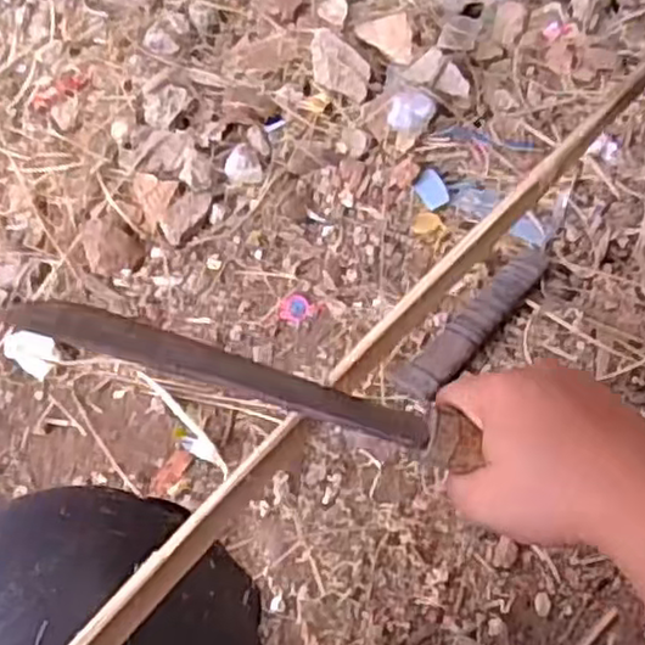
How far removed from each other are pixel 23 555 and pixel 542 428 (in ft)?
0.846

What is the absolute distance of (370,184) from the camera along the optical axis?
104.2 cm

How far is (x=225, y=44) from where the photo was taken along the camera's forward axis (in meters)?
1.201

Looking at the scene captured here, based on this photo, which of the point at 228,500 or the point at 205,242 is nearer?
the point at 228,500

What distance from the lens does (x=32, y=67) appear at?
4.087ft

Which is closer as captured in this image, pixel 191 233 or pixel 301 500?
pixel 301 500

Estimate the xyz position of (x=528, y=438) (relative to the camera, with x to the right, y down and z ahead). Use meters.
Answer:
(0.098, 0.055, 0.378)

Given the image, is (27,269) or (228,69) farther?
(228,69)

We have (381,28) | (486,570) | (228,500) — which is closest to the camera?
(228,500)

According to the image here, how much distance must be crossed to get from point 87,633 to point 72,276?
719mm

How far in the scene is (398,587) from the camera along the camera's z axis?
777 millimetres

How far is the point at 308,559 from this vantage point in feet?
2.624

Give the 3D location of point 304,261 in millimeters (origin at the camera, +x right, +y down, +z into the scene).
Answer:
(-21, -75, 1015)

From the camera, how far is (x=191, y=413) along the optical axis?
90.9 centimetres

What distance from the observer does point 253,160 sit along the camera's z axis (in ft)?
3.568

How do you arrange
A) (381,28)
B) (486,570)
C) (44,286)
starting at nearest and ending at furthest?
(486,570), (44,286), (381,28)

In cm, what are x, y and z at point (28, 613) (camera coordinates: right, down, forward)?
(-13.7, 13.6, 38.0)

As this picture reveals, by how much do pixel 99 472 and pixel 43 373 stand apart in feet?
0.510

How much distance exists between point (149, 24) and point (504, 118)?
21.54 inches

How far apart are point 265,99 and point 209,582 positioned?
829 millimetres

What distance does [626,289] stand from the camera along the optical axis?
93.7 cm

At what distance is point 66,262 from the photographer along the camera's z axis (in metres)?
1.038

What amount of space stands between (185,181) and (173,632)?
2.527 feet
